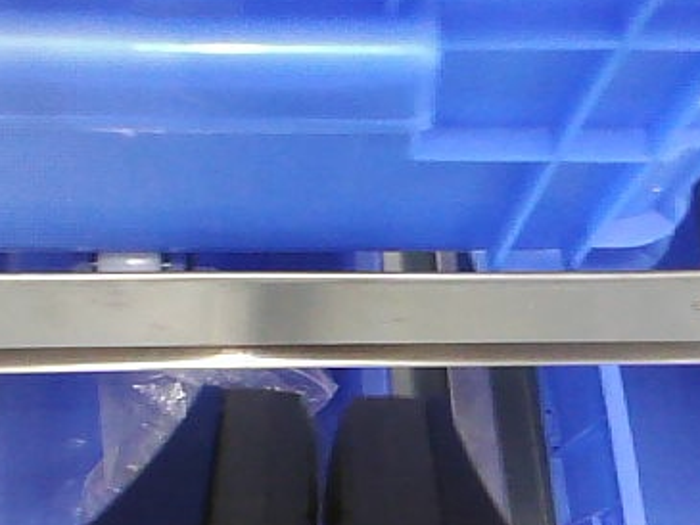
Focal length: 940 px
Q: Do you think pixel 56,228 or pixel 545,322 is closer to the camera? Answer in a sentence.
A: It's pixel 56,228.
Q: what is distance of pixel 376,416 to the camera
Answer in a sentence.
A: The depth is 112 mm.
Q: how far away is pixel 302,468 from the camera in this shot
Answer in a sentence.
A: It's roughly 102 mm from the lens.
